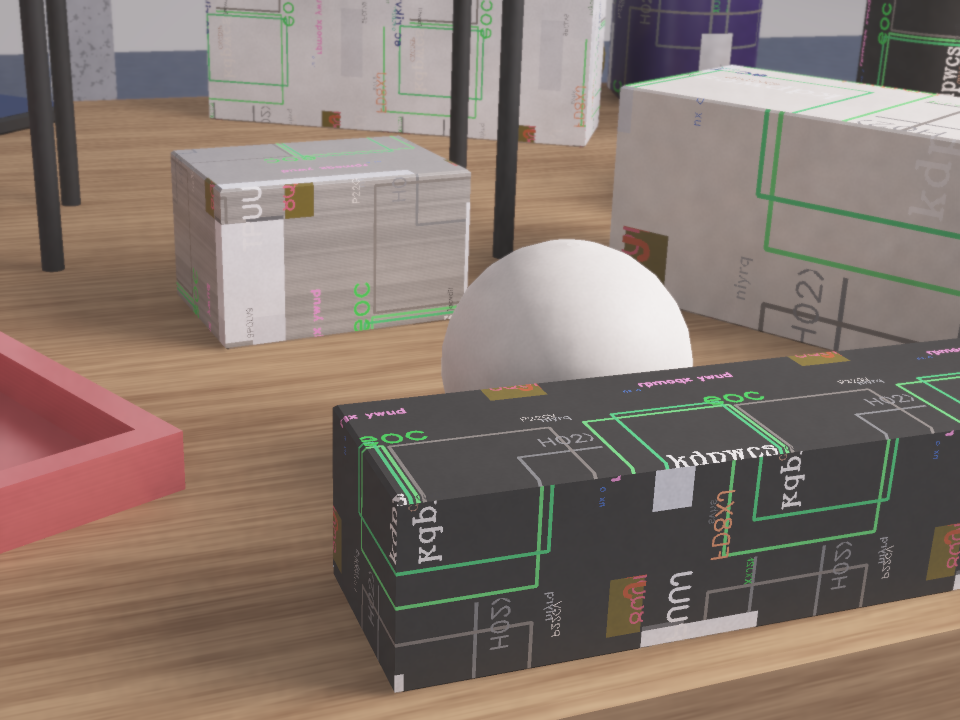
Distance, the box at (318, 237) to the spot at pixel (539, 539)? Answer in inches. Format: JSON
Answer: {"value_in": 7.0}
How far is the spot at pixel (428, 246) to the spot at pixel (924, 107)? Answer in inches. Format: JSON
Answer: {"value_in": 6.1}
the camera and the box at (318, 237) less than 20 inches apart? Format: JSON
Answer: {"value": true}
